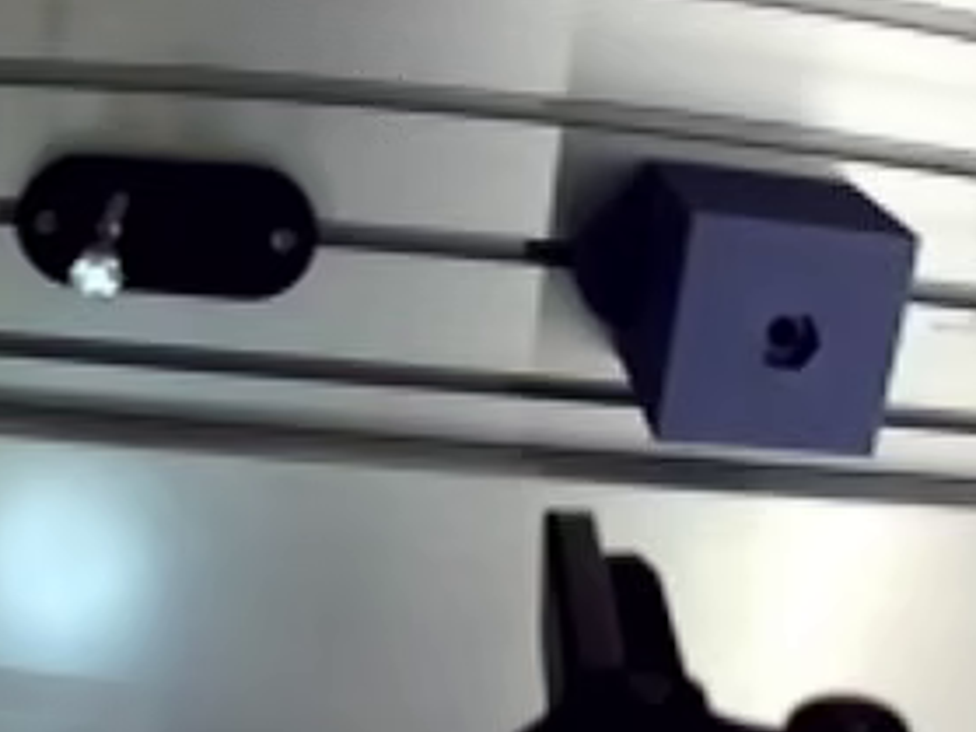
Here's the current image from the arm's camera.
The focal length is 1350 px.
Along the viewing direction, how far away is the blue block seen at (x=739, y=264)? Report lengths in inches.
around 15.5 inches

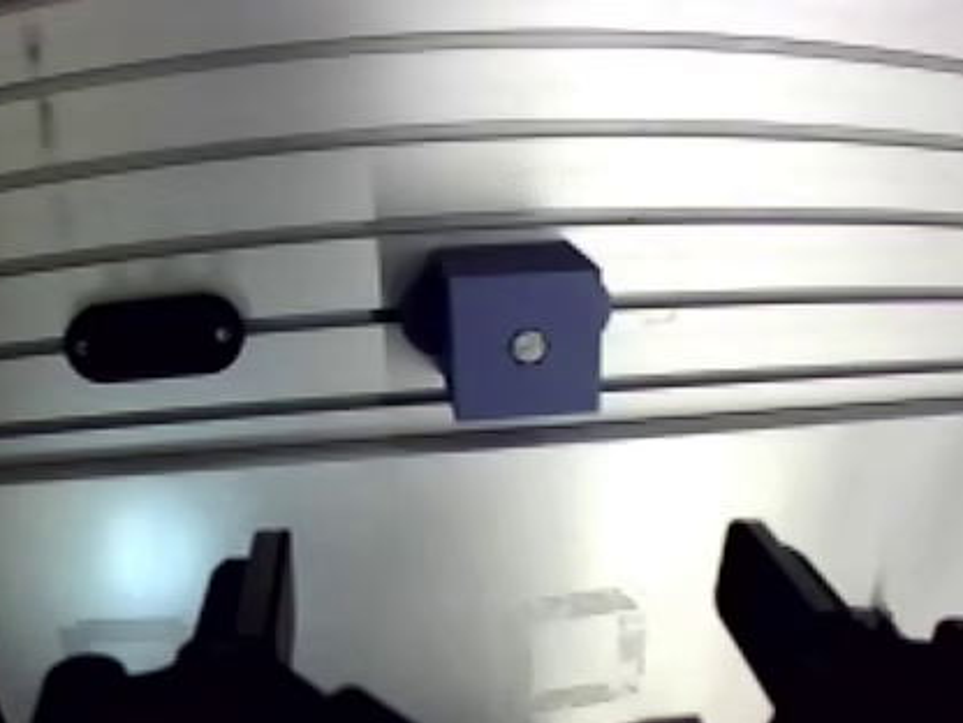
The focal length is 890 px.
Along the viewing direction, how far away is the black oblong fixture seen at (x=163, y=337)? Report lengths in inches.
around 19.0 inches

